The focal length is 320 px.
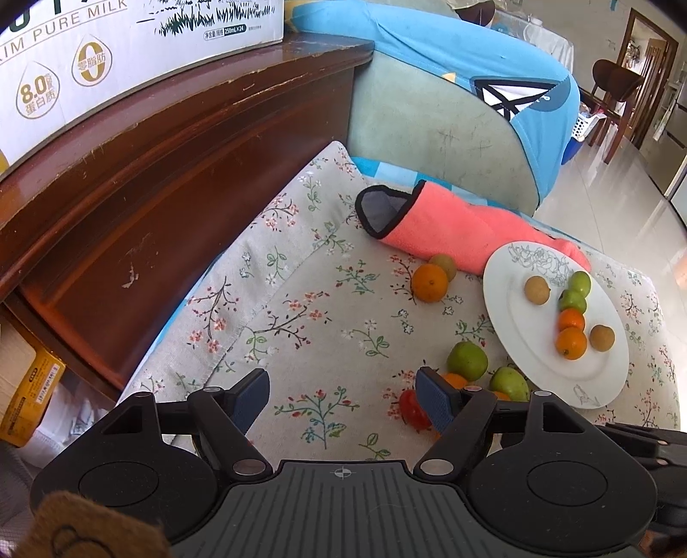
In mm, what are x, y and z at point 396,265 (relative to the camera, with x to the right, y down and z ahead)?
(51, -30, 312)

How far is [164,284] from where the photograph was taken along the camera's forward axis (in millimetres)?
216

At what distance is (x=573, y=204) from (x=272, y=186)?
1.40 meters

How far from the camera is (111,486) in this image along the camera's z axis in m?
0.04

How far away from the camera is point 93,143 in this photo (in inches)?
4.25

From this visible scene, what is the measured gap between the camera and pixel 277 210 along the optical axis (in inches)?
11.49

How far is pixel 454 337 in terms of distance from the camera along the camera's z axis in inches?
10.49

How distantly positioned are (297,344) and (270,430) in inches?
2.83

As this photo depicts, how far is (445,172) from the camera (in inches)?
17.26

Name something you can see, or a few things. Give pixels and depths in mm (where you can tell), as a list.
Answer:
- dark wood cabinet (150, 180): 162 mm
- milk carton (129, 47)

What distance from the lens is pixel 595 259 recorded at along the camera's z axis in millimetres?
369

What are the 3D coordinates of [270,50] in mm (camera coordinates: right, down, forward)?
(-72, -240, 237)

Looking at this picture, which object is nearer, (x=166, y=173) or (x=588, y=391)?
(x=166, y=173)

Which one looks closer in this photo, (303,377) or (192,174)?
(192,174)

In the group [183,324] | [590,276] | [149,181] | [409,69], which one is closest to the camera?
[149,181]

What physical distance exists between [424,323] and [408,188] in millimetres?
224

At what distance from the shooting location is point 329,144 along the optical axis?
0.38m

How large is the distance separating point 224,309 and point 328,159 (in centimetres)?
22.5
